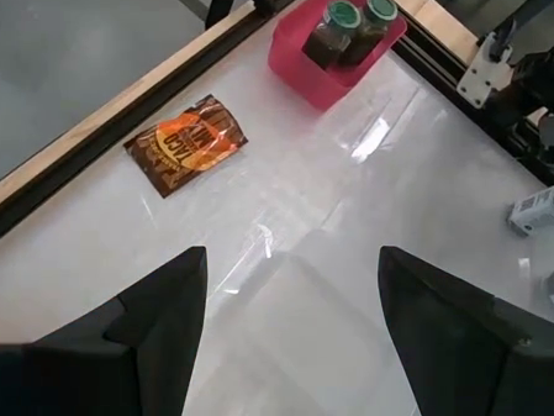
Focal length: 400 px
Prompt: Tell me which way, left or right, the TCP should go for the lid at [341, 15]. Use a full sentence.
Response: From the hand's current position, the lid at [341, 15] is to the right.

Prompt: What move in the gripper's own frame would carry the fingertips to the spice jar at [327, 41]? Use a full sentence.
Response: In the end effector's own frame, reaching the spice jar at [327, 41] takes a move of 2.8 inches to the right, 2.7 inches up and 17.1 inches forward.

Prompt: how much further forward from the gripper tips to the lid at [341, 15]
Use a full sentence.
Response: Projected onto the approach axis, the distance from the fingertips to the lid at [341, 15] comes to 16.7 inches.

